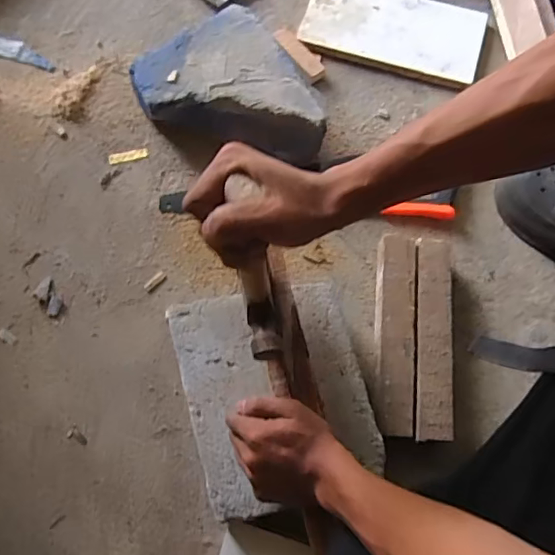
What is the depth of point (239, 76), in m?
0.69
